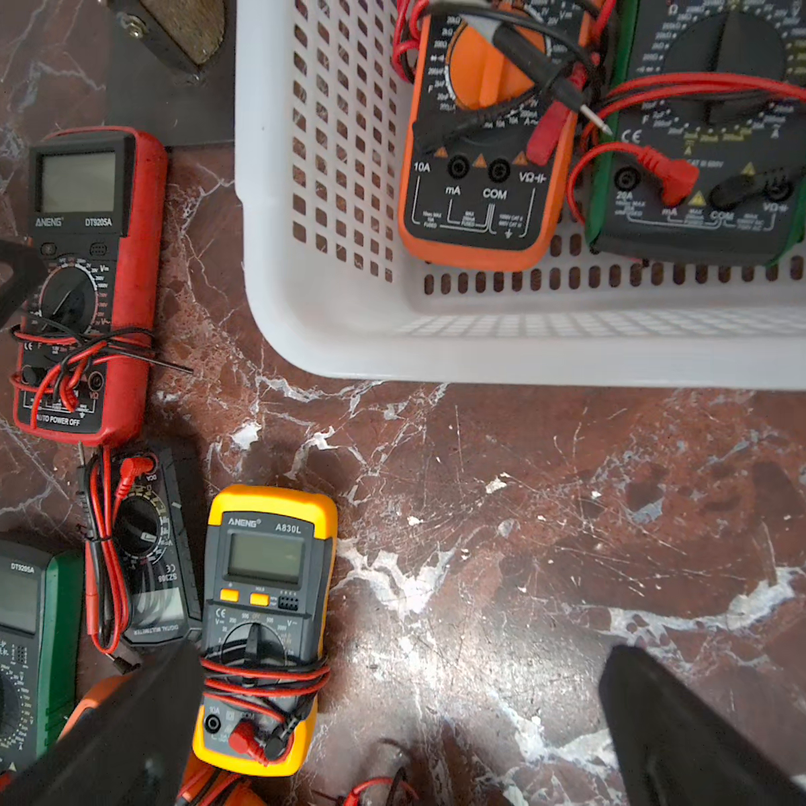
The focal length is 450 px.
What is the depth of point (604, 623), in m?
0.236
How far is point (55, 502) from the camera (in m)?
0.335
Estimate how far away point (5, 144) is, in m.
0.345
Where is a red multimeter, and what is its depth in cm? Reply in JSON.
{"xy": [97, 191], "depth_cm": 28.1}
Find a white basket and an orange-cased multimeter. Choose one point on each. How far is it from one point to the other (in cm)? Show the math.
White basket: at (343, 309), depth ≈ 19.4 cm
Orange-cased multimeter: at (482, 199), depth ≈ 21.1 cm
Offset across the image ≈ 8.1 cm
Depth offset = 21.1 - 19.4 = 1.7 cm
Total distance = √(offset across the image² + depth offset²) = √(8.1² + 1.7²) = 8.3 cm
